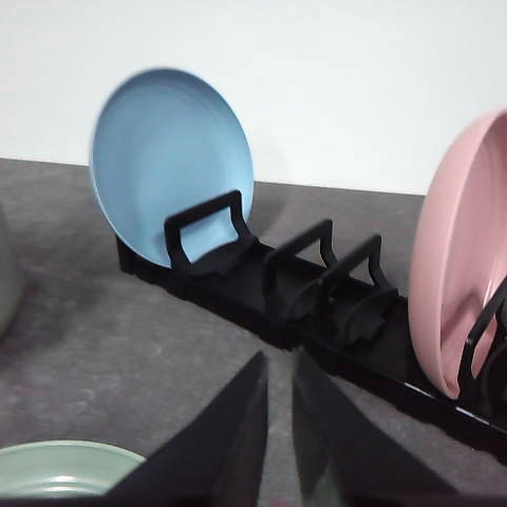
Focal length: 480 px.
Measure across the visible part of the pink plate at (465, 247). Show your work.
Real size ≈ 17.1 cm
Opposite edges: (435, 385), (493, 112)
Apparent size = √((493 - 435)² + (385 - 112)²) = 279 px
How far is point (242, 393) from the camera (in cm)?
8.6
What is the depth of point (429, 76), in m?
0.646
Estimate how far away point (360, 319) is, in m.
0.405
